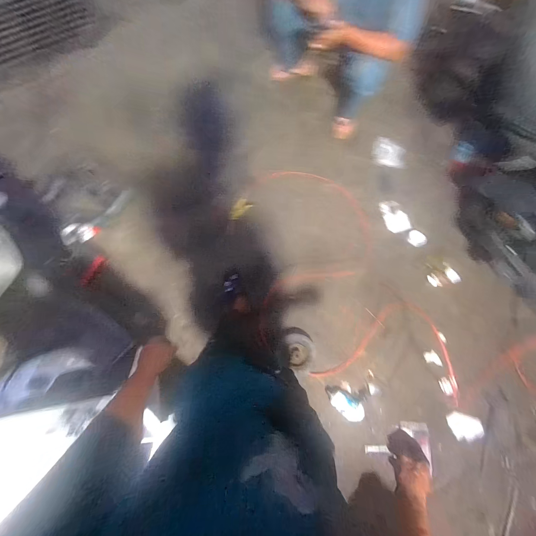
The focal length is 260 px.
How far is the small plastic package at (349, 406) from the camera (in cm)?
123.6
